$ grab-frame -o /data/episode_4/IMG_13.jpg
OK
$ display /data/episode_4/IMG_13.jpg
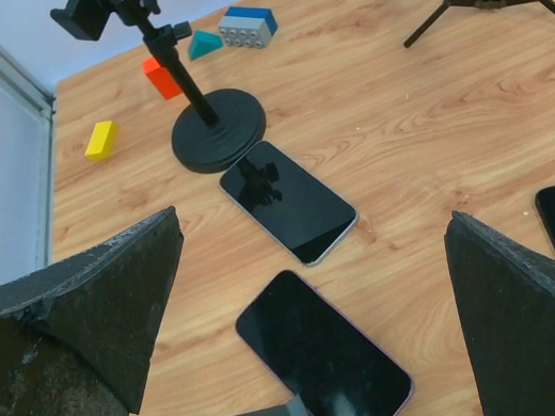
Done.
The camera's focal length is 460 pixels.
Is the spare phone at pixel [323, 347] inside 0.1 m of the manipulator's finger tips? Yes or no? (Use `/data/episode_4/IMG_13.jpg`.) No
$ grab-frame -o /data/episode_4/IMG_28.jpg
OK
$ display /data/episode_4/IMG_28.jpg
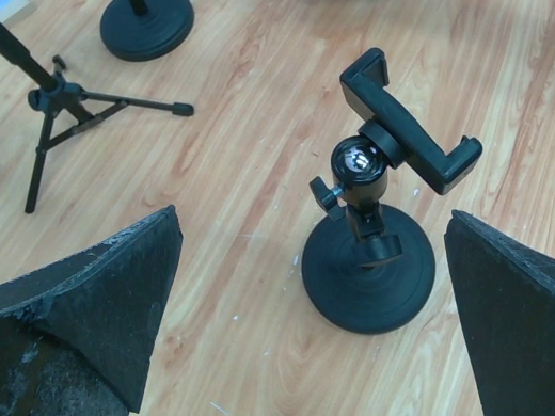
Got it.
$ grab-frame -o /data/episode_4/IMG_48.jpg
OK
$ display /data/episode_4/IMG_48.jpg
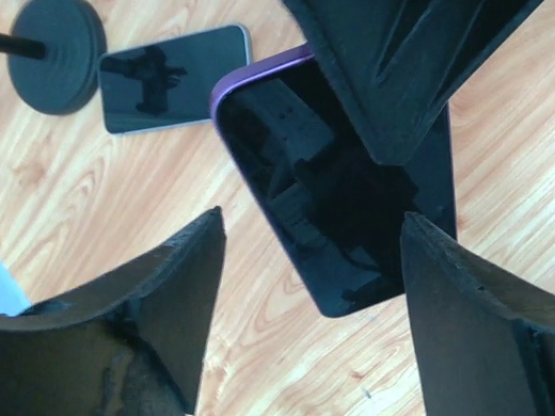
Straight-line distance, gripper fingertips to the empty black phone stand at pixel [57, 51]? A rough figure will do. 0.37 m
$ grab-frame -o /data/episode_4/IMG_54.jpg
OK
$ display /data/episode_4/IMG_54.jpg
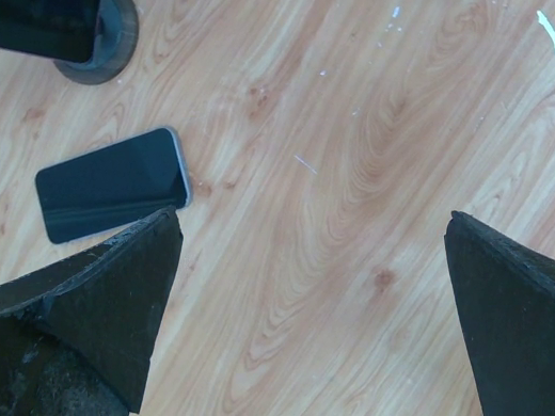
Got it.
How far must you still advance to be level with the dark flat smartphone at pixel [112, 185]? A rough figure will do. 0.15 m
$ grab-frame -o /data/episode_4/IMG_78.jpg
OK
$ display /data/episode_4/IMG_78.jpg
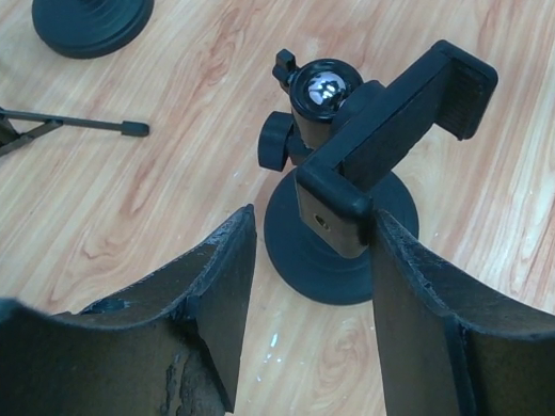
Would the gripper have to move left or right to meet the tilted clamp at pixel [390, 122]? Right
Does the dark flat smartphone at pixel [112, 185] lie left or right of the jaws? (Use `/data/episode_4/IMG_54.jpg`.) Left
